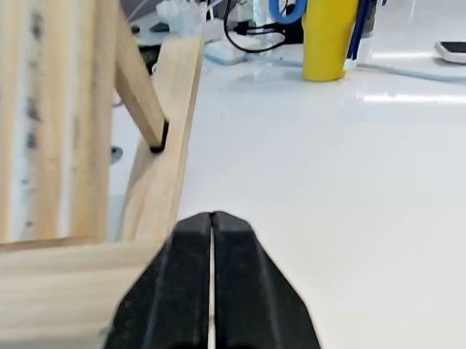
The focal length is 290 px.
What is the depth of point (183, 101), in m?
0.204
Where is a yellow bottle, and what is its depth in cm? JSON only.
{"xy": [329, 20], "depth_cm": 40.9}
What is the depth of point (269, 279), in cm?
6.5
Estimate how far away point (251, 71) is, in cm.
52.6
